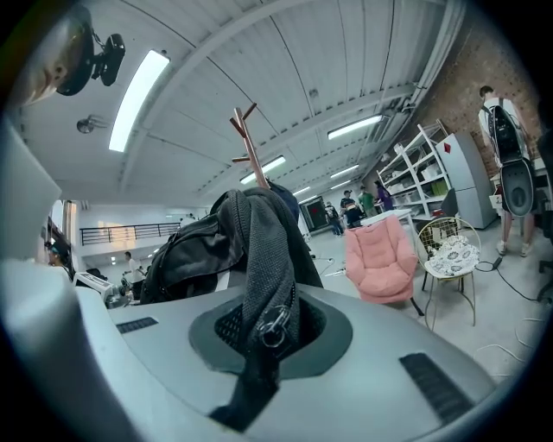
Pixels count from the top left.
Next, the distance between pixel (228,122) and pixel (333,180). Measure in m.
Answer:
4.69 m
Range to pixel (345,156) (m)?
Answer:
4.28 m
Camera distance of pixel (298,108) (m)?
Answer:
1.84 m
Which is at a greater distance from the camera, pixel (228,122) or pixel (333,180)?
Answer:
pixel (333,180)
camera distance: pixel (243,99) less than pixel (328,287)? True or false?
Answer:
true
